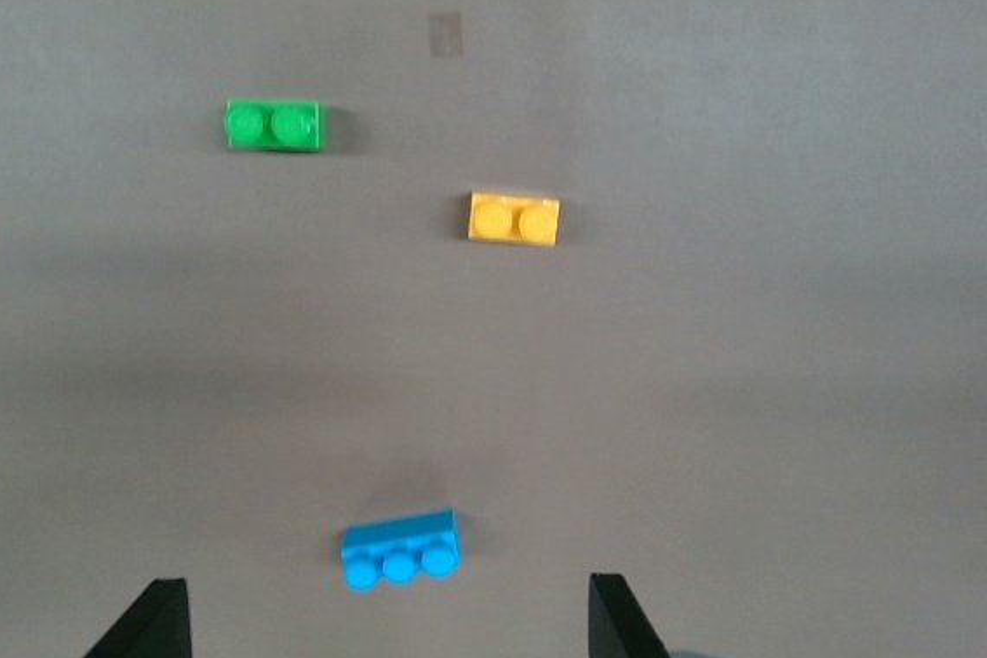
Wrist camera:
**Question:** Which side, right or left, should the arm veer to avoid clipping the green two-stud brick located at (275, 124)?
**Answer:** Right.

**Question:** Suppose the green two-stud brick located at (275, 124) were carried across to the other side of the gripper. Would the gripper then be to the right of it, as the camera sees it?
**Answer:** No.

